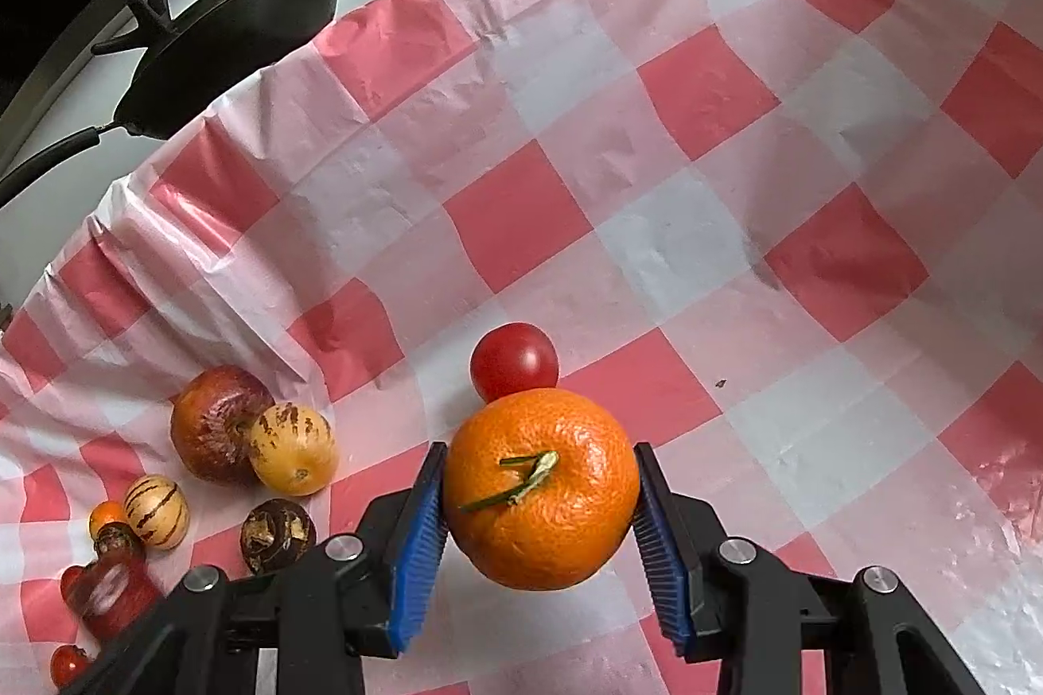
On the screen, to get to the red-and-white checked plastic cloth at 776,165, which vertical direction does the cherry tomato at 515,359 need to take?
up

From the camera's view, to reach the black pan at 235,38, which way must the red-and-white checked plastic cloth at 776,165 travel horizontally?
left

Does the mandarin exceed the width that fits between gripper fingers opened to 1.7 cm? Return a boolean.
True

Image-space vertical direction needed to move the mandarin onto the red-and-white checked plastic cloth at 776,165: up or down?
up

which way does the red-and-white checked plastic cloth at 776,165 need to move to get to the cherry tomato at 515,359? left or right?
left

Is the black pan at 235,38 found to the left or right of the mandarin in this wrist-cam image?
left

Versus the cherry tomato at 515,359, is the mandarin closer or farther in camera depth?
closer

